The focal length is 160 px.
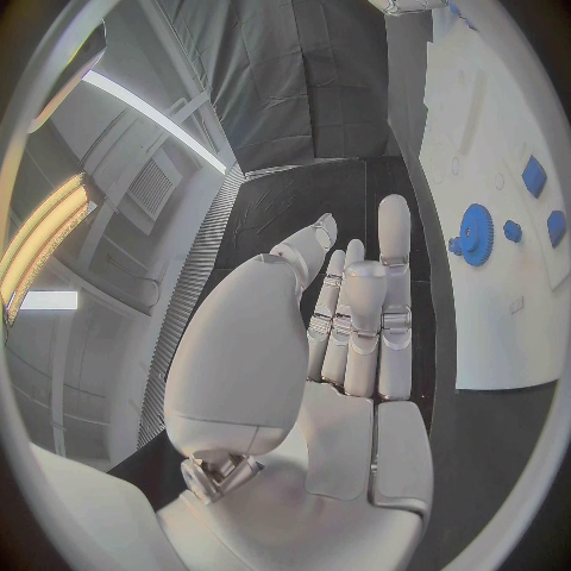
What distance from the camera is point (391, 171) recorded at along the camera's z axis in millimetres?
845

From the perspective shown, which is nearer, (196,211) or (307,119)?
(307,119)

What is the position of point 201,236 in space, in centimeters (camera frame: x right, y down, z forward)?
(-78.8, -36.4, 131.8)

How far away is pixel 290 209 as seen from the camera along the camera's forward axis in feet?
3.300

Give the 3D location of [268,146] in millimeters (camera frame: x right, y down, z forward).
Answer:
(-159, -881, 1093)

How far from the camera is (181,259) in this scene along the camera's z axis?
1.254 meters

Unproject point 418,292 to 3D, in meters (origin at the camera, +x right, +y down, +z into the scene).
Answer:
(0.586, 0.021, 0.593)

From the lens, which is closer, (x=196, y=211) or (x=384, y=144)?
(x=384, y=144)

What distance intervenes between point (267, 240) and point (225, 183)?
109.2 cm

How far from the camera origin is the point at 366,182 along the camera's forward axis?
0.880m

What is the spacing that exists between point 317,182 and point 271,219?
0.380m

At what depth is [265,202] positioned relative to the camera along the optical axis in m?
1.134

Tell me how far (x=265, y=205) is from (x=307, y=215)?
363 mm

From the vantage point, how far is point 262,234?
101.1cm

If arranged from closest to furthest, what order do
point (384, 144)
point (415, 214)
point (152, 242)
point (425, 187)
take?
point (425, 187) → point (415, 214) → point (384, 144) → point (152, 242)

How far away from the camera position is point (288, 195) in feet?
3.515

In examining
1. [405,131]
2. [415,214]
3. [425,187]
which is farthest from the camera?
[415,214]

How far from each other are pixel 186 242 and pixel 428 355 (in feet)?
6.078

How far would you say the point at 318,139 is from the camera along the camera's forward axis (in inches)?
39.32

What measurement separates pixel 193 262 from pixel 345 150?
1.394 metres

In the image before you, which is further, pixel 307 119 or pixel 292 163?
pixel 292 163

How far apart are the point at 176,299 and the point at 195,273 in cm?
23.8

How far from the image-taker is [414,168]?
0.283m
